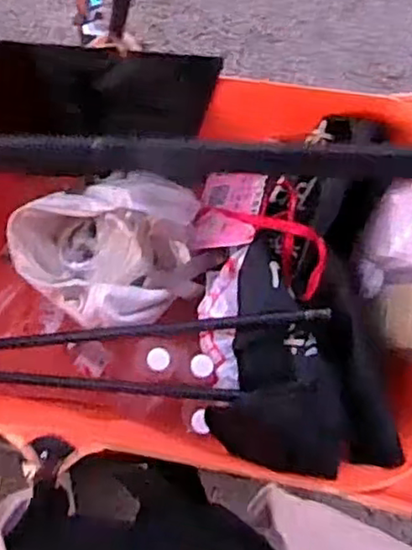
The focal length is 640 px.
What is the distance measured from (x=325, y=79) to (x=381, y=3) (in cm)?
24.8

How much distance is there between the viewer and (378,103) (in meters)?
0.947

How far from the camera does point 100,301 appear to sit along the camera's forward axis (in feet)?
3.137

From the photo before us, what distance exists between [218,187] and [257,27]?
65.7 centimetres

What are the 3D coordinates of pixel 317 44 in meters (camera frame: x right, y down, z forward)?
(0.264, -0.557, 1.564)

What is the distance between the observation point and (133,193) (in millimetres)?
975

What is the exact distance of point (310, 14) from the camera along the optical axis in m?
1.566

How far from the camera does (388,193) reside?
95.9cm

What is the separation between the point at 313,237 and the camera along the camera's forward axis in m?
0.936

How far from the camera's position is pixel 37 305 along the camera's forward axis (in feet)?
3.666

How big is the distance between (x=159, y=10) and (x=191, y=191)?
62.2 cm

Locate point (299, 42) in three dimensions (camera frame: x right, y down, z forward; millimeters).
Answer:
(222, -562, 1554)

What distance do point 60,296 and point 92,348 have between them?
18.1 centimetres

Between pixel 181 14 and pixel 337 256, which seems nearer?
pixel 337 256

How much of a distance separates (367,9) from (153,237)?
3.142 feet

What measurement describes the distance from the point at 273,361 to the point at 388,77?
0.940 meters

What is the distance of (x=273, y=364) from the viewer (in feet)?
3.046

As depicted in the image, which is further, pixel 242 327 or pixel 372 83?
pixel 372 83

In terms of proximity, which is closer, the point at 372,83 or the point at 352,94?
the point at 352,94

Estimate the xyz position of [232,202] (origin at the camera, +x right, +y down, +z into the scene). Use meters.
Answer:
(0.039, -0.118, 1.036)

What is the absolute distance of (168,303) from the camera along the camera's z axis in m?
1.030
